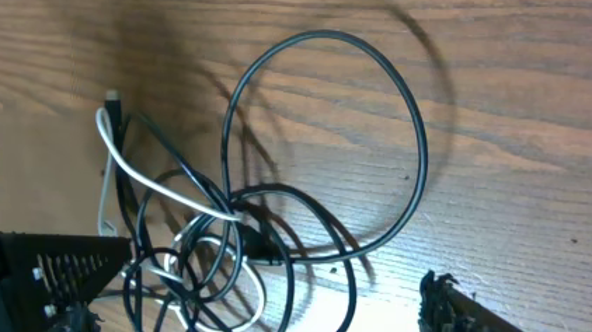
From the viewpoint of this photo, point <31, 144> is 15.6 inches away.
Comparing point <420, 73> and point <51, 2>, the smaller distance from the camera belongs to point <420, 73>.
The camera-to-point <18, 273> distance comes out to 8.6 inches.
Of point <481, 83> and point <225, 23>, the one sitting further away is point <225, 23>.
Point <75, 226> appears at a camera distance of 15.2 inches.
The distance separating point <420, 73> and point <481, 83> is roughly 1.3 inches.
